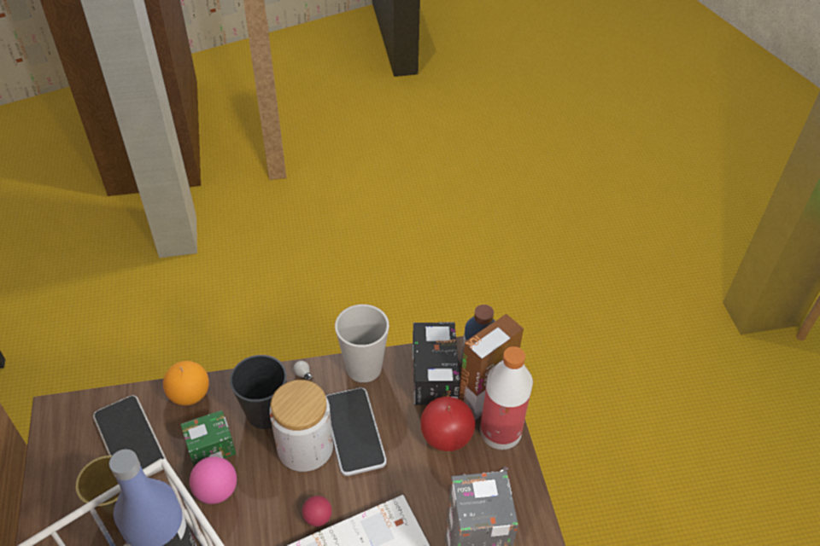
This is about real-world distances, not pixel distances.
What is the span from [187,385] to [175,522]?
304 millimetres

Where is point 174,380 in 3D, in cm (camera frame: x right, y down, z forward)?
(-36.4, 16.7, 131.5)

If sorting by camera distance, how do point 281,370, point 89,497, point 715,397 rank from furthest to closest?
point 715,397 > point 281,370 > point 89,497

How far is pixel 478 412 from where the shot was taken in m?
1.337

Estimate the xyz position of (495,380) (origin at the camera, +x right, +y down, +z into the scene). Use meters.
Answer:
(0.122, 0.153, 1.210)

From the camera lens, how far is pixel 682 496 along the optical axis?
2.289 meters

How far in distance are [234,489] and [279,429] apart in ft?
0.401

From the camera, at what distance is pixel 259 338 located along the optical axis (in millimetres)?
2619

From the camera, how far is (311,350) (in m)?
2.591

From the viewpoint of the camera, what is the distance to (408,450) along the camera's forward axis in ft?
4.295

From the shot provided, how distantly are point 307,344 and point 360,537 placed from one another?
4.764 feet

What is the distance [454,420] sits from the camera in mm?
1261

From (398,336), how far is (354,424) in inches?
51.32

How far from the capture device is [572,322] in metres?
2.677

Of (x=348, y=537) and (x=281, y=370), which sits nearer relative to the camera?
(x=348, y=537)

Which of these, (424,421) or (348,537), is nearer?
(348,537)

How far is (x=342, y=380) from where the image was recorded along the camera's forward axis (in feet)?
4.573

